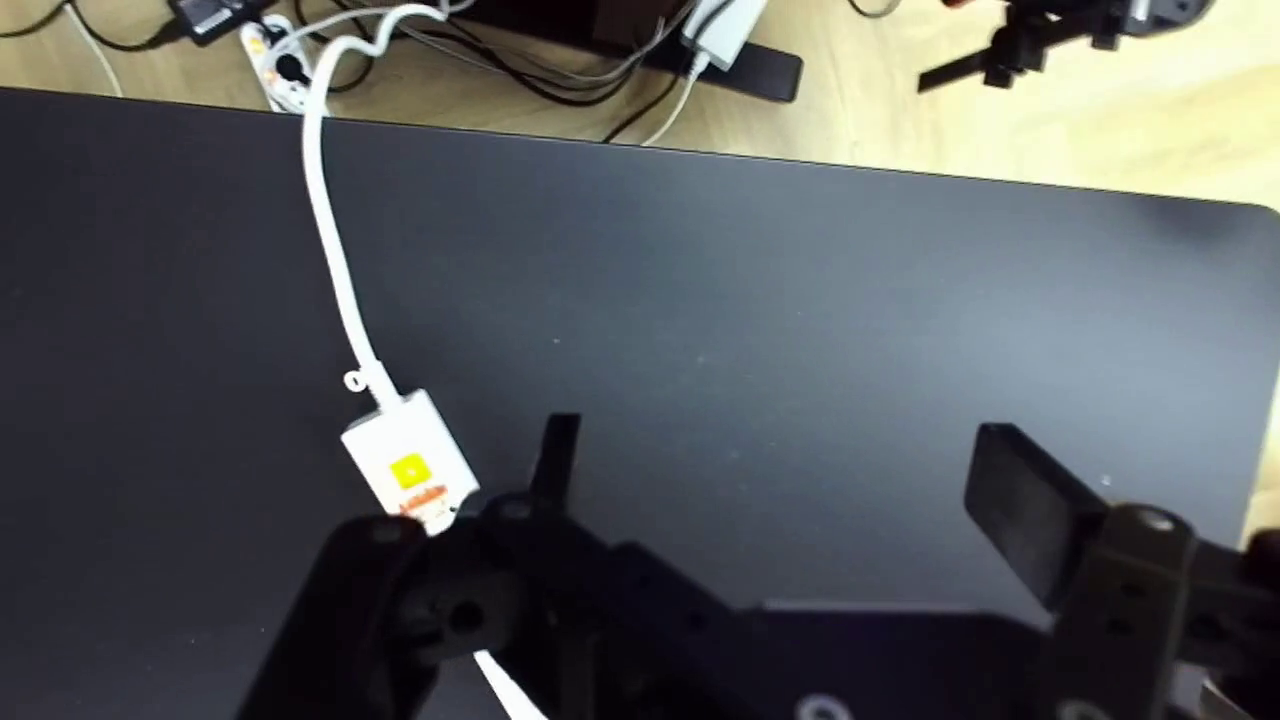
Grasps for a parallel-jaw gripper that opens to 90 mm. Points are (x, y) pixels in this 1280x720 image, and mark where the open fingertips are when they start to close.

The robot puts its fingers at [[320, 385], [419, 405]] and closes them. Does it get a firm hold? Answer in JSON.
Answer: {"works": false, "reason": "finger_hits_object"}

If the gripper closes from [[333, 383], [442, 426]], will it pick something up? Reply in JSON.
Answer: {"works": false, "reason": "finger_hits_object"}

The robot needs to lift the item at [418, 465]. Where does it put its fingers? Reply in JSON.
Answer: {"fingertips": [[334, 402], [417, 370]]}

